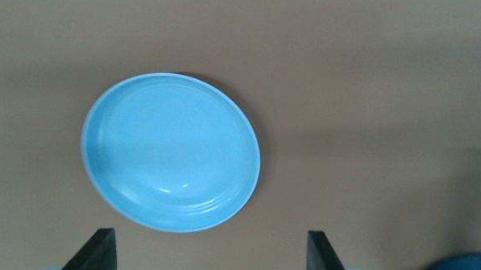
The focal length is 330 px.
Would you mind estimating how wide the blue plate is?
Approximately 7.9 in
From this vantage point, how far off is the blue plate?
Approximately 14.9 in
